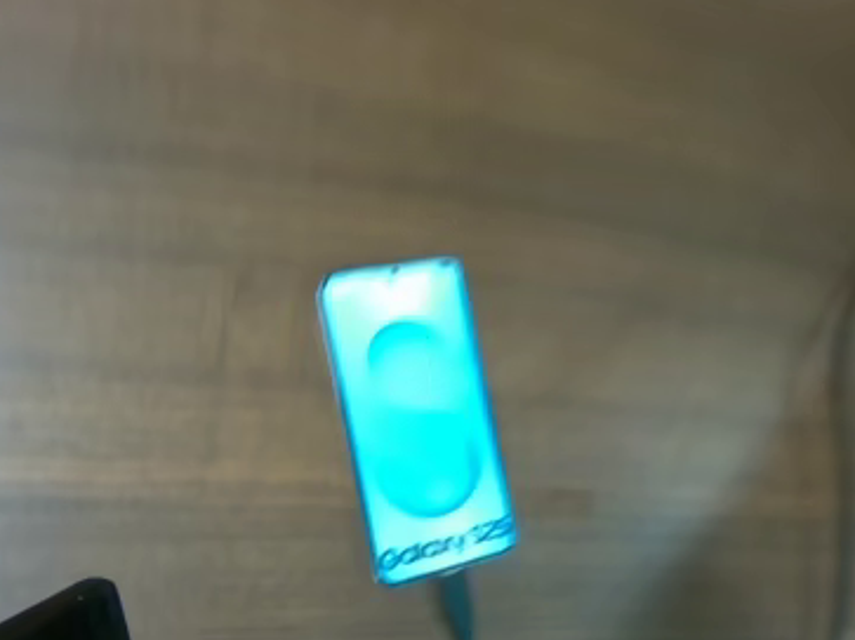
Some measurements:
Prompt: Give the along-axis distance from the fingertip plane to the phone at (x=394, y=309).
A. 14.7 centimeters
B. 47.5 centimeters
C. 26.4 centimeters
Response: C

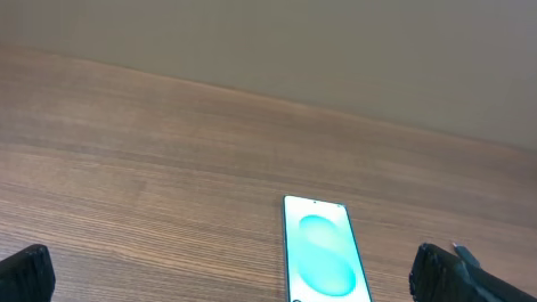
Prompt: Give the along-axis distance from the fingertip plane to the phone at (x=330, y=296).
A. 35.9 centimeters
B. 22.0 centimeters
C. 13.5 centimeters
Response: C

